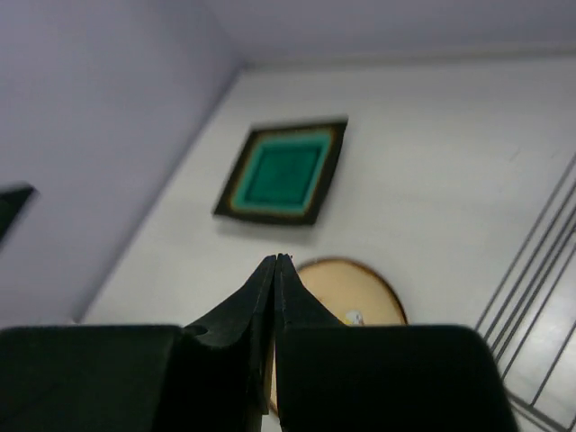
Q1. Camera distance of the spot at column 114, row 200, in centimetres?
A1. 73.5 cm

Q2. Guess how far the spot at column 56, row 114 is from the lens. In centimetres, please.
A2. 62.7 cm

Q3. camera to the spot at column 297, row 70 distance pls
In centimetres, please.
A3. 85.0 cm

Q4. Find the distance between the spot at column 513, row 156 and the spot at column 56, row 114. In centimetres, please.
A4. 75.0 cm

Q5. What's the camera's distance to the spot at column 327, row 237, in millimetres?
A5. 569 mm

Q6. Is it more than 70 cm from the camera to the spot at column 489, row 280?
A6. no

